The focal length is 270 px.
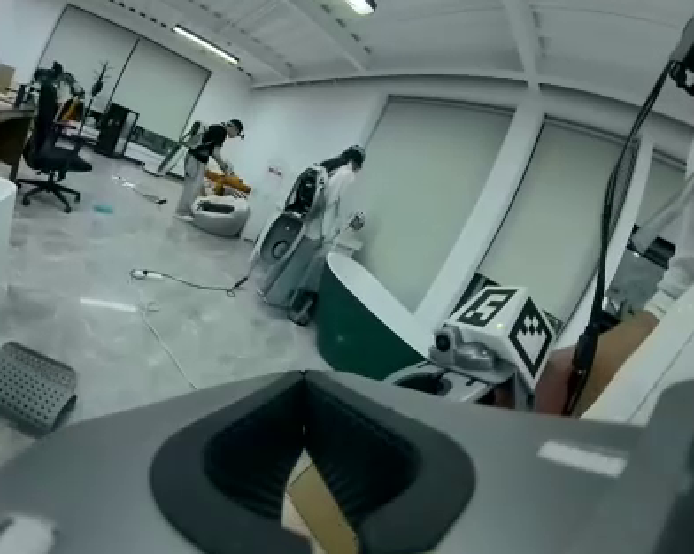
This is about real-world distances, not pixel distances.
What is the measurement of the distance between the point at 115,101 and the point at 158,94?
884 mm

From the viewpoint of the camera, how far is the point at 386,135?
2.719 meters

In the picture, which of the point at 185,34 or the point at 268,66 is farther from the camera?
the point at 268,66

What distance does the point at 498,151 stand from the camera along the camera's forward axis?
201.1 cm

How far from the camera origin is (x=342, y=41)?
224.7 cm

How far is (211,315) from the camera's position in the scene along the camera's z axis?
164.2 centimetres

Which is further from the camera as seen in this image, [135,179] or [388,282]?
[135,179]

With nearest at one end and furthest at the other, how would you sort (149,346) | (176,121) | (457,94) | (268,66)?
(149,346) → (457,94) → (268,66) → (176,121)

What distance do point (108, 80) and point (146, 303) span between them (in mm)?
5221

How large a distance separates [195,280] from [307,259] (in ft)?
3.006

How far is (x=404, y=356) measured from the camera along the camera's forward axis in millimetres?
1572

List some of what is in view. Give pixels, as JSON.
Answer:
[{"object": "mat", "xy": [22, 384]}]

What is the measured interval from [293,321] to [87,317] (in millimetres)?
1493

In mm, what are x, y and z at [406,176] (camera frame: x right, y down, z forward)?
(608, -986, 2537)

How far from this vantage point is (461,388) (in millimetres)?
203

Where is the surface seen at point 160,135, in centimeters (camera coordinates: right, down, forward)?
(-383.1, -291.6, 422.9)

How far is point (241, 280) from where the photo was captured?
7.438 ft

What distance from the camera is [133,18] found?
8.296ft
